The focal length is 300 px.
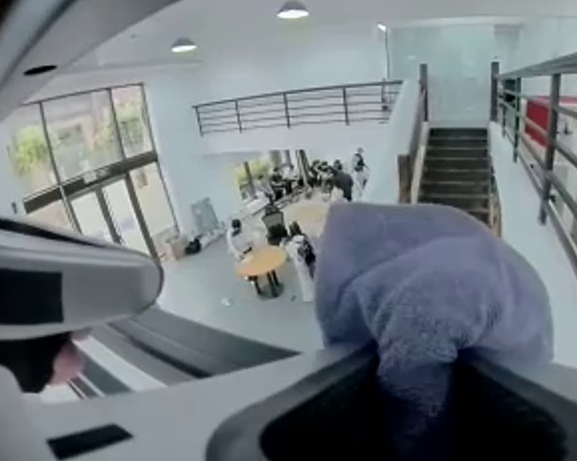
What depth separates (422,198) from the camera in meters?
4.712

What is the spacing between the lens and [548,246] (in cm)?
117.7

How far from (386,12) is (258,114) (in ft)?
13.293

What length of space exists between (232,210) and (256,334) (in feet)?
18.768

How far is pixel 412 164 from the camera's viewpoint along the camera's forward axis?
452.4 cm

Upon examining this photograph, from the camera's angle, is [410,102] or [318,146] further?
[318,146]

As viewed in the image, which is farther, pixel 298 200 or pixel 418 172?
pixel 298 200

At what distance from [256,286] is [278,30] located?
5683 millimetres

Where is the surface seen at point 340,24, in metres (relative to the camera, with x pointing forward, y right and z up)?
(5.606, 0.800, 4.330)

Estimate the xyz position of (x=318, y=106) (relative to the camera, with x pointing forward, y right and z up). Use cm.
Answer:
(682.0, 57.2, 286.8)

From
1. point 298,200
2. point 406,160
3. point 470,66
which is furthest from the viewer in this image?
point 298,200

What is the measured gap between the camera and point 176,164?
8.806 m

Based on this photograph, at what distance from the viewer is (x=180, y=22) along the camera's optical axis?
6.887 metres

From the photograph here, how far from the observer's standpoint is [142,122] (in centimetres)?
815.1

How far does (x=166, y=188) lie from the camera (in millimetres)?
8844

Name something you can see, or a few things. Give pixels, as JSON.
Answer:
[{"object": "bunched blue-grey cloth", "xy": [426, 284]}]

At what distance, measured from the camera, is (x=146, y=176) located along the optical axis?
8.466 metres

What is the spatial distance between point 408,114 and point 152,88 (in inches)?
266.80
